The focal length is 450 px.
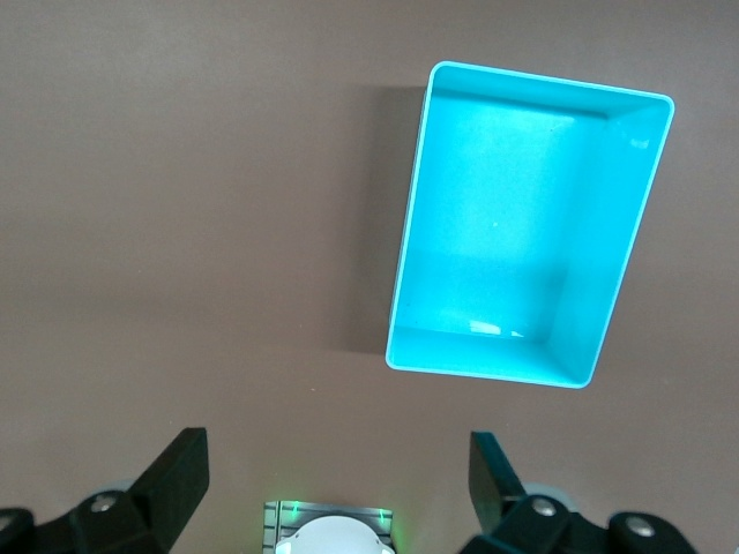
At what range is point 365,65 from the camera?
504 mm

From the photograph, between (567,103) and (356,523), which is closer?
(567,103)

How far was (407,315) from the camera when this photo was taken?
23.41 inches

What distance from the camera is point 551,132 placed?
529mm

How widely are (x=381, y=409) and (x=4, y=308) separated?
517 mm

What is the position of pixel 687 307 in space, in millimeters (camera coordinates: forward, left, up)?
(598, -426, -39)

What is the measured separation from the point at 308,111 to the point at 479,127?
201 millimetres

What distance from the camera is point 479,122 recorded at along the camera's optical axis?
525 millimetres

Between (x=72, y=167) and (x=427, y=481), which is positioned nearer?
(x=72, y=167)

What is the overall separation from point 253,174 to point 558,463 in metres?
0.60

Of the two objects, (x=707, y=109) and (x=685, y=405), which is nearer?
(x=707, y=109)

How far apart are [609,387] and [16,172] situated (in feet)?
2.68

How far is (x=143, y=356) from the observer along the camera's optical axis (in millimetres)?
601

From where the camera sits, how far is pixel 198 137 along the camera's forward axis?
1.712 feet

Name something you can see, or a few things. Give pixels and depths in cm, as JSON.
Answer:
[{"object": "turquoise bin", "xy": [531, 221], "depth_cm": 55.9}]

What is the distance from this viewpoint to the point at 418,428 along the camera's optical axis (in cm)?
64.4

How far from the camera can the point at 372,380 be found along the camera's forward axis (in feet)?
2.03

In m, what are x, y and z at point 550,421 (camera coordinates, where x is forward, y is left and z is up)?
(0.646, -0.258, -0.208)
